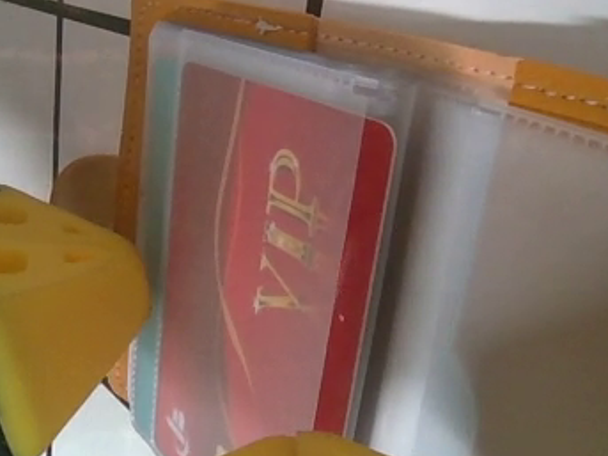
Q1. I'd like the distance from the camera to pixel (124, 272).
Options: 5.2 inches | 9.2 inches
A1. 5.2 inches

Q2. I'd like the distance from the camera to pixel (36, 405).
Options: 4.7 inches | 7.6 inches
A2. 4.7 inches

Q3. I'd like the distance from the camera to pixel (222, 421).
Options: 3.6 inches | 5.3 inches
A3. 5.3 inches

